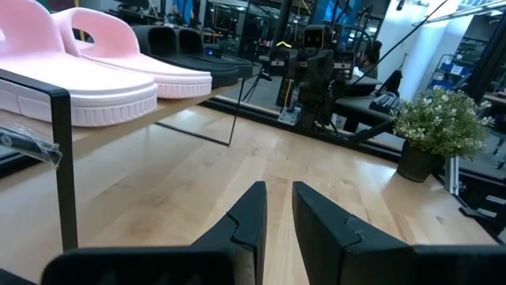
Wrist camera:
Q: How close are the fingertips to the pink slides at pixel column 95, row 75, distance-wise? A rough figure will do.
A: 0.17 metres
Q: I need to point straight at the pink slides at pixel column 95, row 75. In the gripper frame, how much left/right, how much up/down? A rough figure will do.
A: 0.13 metres left, 0.04 metres up
